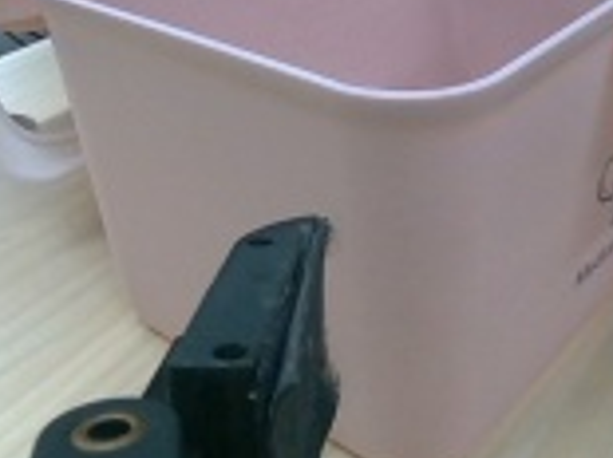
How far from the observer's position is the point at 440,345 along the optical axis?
0.714 ft

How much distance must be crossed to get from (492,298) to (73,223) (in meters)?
0.220

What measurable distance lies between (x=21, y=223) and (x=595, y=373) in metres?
0.247

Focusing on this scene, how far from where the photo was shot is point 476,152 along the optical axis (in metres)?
0.187

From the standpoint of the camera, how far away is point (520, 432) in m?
0.263

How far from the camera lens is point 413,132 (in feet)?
0.584

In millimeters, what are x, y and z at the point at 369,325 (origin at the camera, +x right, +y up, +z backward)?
(17, -25, -218)

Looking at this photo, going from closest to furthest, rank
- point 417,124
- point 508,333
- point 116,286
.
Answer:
point 417,124 < point 508,333 < point 116,286

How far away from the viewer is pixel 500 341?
236 millimetres

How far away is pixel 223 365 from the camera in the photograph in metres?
0.076

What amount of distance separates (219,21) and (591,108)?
15.2cm

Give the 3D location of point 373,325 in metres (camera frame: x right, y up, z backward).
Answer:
(0.017, -0.024, -0.217)

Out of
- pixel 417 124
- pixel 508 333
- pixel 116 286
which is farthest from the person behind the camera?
pixel 116 286

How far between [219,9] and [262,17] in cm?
2.4

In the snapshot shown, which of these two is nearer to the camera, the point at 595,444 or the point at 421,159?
the point at 421,159

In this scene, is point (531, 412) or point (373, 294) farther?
point (531, 412)

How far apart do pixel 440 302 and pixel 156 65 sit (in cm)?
9.3

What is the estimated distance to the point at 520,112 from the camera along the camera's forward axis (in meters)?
0.191

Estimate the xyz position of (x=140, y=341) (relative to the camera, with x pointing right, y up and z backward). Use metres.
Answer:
(-0.057, -0.040, -0.314)

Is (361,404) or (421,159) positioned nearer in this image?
(421,159)

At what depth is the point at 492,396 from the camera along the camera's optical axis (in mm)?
247

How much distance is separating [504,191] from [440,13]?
23.3cm

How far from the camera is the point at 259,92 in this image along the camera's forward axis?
19.8 centimetres
